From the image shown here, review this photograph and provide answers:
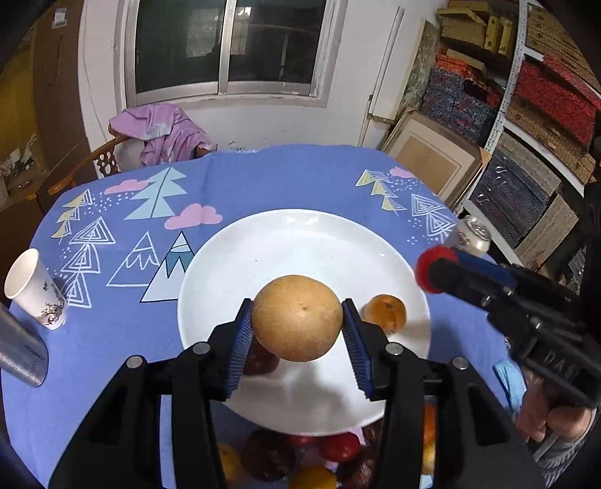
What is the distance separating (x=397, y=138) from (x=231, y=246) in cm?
142.5

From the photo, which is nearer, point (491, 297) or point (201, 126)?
point (491, 297)

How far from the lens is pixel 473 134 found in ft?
2.923

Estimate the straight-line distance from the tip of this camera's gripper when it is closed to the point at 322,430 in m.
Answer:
0.102

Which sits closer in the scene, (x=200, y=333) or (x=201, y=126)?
(x=200, y=333)

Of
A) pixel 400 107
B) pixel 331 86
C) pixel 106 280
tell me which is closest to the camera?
pixel 106 280

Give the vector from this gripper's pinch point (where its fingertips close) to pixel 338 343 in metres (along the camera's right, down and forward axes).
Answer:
(0.042, 0.061, 0.085)

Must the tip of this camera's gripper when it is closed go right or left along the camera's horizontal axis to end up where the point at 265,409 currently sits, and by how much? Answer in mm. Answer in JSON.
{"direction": "left", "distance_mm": 24}

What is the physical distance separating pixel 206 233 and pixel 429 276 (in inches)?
10.60

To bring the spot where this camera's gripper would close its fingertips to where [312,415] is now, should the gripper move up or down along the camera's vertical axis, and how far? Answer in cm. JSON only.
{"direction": "down", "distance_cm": 10.1}

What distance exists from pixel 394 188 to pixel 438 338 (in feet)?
1.066

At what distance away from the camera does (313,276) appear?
0.882ft

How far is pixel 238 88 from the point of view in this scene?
103.9cm

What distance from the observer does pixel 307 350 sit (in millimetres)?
99

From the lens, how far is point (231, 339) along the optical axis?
0.086 m

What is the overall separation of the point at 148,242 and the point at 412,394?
0.326 meters

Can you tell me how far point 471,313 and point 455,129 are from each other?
1289 mm

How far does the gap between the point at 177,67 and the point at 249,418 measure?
1456 mm

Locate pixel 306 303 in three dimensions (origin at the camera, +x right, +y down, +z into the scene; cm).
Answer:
(0.5, 2.5, 10.4)

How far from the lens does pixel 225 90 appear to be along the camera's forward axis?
3.349 ft

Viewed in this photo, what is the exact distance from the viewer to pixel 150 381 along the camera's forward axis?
0.060 meters

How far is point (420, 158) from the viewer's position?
112.9 cm

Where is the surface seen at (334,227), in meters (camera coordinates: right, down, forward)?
(0.049, -0.027, 0.302)

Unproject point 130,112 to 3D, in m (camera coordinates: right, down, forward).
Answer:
(-0.693, -0.563, 0.650)

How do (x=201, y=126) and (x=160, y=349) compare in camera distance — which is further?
(x=201, y=126)

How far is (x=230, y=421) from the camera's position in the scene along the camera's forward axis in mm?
153

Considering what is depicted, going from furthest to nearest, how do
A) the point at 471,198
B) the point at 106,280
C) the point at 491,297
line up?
1. the point at 471,198
2. the point at 106,280
3. the point at 491,297
